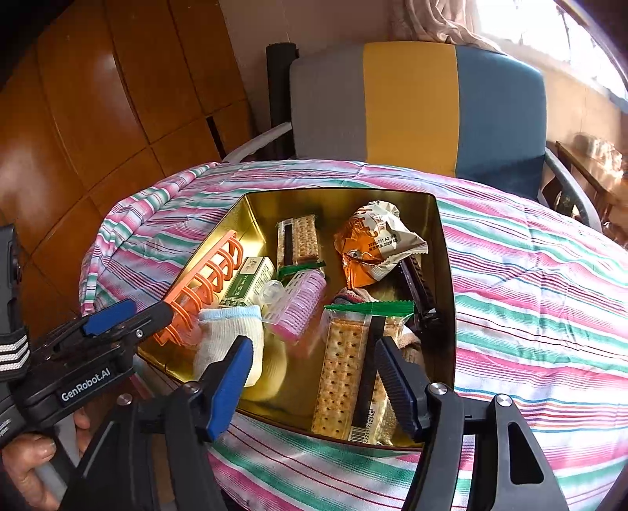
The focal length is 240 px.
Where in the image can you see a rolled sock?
(232,338)

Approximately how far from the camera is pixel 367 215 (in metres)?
0.215

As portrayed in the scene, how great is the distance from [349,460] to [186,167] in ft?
4.465

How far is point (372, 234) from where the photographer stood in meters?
0.204

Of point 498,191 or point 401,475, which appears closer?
point 401,475

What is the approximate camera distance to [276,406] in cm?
18.2

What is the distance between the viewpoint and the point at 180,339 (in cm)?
18.6

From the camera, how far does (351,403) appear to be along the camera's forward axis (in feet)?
0.457

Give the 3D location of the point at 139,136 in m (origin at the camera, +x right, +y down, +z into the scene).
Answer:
(-0.809, -0.643, 0.759)

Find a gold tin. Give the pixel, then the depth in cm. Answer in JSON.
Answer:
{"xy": [446, 275], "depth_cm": 18.9}

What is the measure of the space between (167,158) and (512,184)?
1539 mm

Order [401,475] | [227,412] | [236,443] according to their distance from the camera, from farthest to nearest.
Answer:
1. [236,443]
2. [401,475]
3. [227,412]

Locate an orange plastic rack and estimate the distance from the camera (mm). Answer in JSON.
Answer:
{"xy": [204, 287], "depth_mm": 208}

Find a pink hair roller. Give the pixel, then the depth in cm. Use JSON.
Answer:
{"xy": [298, 307], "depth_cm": 20.2}

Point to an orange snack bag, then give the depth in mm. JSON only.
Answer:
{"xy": [373, 244], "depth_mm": 204}

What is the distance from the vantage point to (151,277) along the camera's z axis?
13.58 inches

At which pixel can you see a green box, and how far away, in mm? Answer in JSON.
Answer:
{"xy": [247, 283], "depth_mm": 235}

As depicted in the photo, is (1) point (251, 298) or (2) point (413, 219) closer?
(1) point (251, 298)

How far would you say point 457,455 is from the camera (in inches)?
1.67

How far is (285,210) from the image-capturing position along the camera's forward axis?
1.128 ft

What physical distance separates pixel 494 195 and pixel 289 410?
0.446 metres

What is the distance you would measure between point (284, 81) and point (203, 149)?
57.5 centimetres

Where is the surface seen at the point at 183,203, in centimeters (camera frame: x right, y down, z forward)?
(-33.0, -18.5, 53.1)
